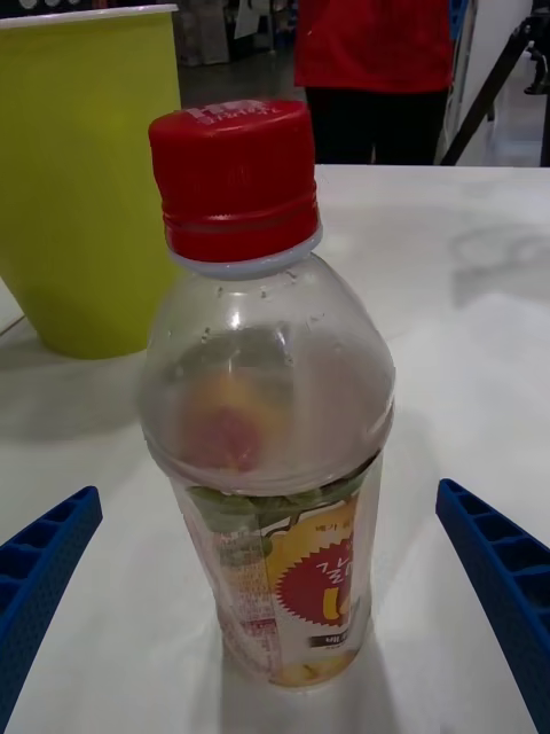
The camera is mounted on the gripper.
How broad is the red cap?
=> ~29 mm
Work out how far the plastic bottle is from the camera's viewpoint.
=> ~95 mm
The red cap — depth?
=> ~77 mm
